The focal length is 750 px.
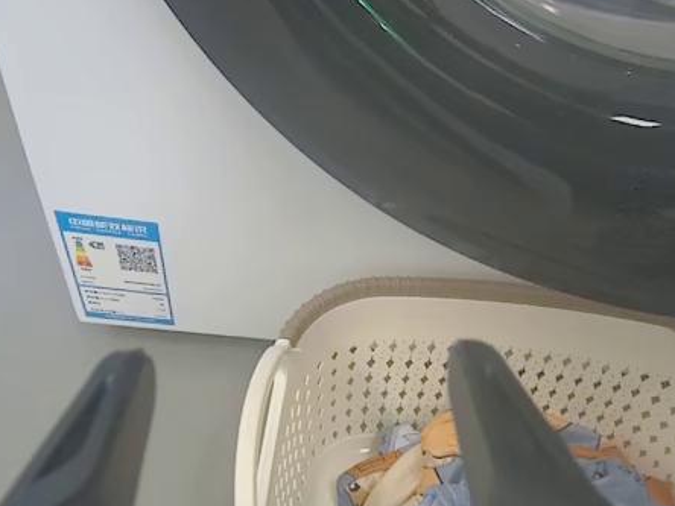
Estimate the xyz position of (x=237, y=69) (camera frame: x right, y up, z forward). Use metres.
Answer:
(-0.044, 0.082, 0.332)

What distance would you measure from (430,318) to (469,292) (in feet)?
0.091

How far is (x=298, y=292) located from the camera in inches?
19.43

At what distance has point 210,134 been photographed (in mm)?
397

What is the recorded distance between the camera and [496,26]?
1.032ft

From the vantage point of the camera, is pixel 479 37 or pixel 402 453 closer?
pixel 479 37

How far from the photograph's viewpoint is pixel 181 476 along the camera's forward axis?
1.593ft

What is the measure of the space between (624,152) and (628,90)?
30mm

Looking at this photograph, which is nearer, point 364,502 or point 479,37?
point 479,37

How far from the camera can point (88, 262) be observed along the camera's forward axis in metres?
0.486

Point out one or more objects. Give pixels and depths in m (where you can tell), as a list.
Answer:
- basket [520, 301]
- blue label sticker [116, 265]: 0.485 m
- white washing machine [110, 84]: 0.377 m

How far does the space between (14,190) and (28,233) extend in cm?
4.9

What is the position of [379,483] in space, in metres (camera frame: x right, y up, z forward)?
(0.025, -0.139, 0.453)

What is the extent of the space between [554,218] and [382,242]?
11.8 cm

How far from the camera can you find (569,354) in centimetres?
46.1

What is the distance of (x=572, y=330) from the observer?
17.64 inches

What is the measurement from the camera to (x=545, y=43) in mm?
317

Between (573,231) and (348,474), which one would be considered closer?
(573,231)
